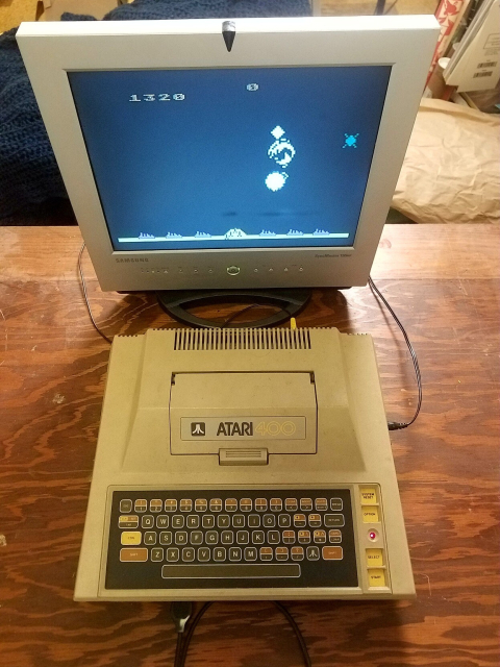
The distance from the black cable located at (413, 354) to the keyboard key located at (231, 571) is 15 inches.
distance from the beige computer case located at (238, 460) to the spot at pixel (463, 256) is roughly 18 inches
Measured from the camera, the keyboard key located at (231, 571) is 31 inches away.
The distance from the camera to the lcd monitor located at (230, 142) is 32 inches.
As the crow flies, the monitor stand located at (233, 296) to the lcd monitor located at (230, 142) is 10 inches.
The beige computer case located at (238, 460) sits 33 inches from the camera.
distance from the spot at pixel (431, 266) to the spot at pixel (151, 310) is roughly 16 inches
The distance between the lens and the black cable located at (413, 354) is 39 inches.
